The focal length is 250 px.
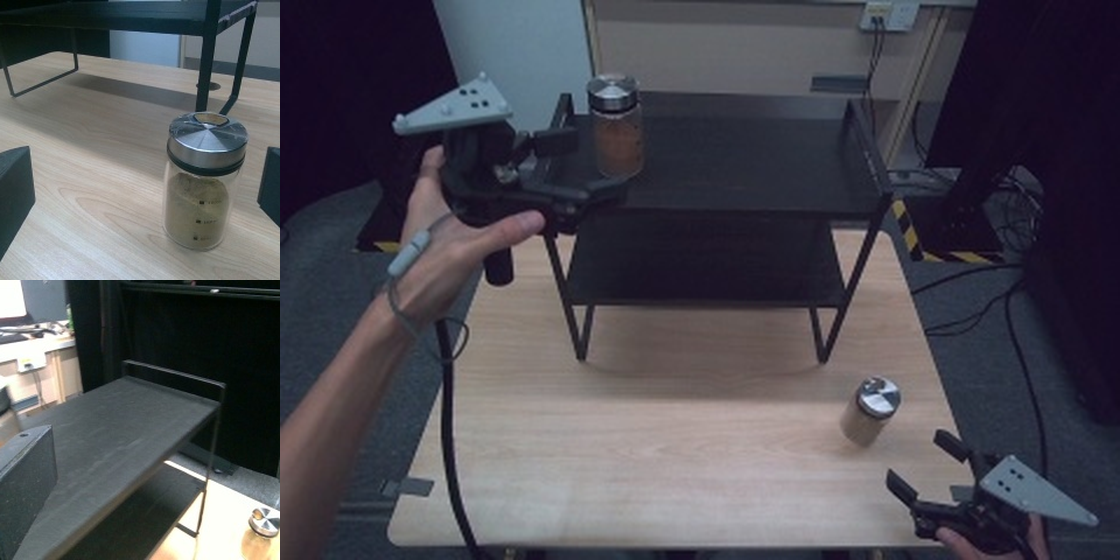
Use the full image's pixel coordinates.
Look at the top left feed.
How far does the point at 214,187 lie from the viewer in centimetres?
21.4

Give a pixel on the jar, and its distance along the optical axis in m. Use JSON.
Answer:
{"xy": [206, 180], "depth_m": 0.211}

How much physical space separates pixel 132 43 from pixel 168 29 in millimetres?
1781

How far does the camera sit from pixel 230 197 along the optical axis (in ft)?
0.76

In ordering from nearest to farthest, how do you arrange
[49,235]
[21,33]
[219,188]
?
[219,188], [49,235], [21,33]

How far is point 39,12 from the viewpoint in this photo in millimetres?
471

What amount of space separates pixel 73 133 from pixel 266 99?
1.378 feet

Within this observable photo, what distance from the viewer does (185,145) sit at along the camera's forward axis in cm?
20.3

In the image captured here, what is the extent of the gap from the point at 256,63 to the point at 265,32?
187 mm

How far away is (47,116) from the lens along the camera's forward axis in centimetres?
53.2

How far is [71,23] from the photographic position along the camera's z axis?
15.30 inches

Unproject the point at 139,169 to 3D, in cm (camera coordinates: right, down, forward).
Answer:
(-0.1, 4.4, 37.9)

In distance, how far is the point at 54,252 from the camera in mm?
259

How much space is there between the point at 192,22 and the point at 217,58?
61.60 inches

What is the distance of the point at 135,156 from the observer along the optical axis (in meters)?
0.41

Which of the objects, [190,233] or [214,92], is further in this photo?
[214,92]

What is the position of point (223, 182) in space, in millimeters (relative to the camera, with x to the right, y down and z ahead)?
(68, 35, 214)

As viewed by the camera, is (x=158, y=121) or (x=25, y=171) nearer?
(x=25, y=171)
